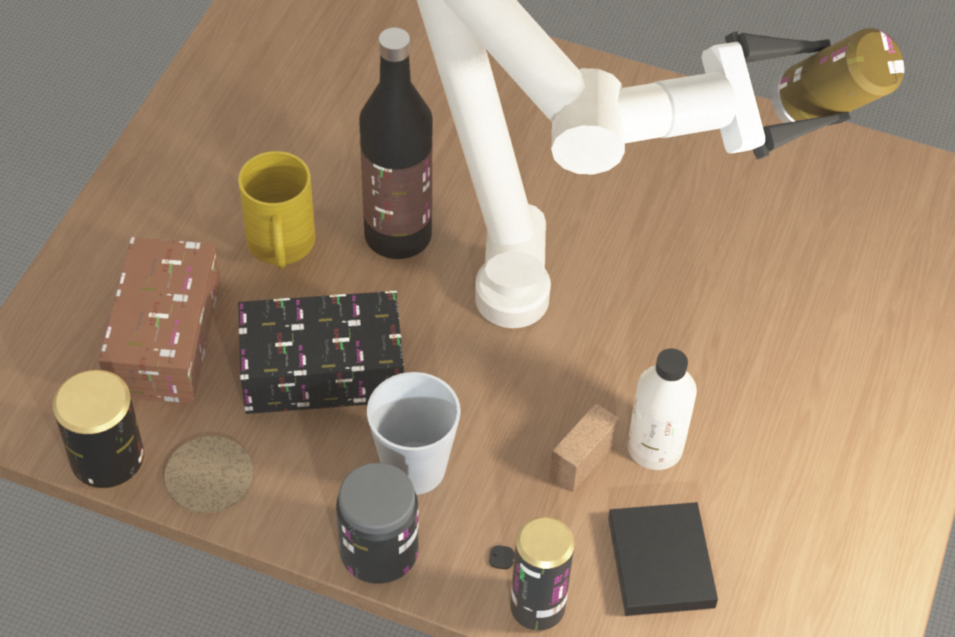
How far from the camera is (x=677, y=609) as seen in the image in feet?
5.445

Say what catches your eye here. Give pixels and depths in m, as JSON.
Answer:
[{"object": "can", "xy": [98, 428], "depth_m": 1.643}, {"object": "key", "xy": [501, 557], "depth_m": 1.690}]

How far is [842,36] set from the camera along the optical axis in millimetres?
3203

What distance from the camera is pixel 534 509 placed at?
1.727m

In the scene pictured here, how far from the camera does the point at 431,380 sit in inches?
66.67

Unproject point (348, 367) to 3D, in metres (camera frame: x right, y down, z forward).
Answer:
(-0.130, 0.049, 1.745)

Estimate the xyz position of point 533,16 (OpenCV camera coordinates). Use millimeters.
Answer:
(105, -564, 3214)

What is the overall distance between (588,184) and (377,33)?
34.6cm

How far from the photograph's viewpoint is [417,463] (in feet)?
5.473

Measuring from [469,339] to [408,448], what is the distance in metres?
0.239

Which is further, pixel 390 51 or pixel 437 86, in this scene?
pixel 437 86

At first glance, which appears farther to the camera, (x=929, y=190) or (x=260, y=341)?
(x=929, y=190)

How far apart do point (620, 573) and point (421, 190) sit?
1.515 feet

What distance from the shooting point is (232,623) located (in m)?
2.464

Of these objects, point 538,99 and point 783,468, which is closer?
point 538,99

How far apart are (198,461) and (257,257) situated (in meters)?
0.268

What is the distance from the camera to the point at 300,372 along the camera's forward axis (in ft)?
5.708

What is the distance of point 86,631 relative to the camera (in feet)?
8.040
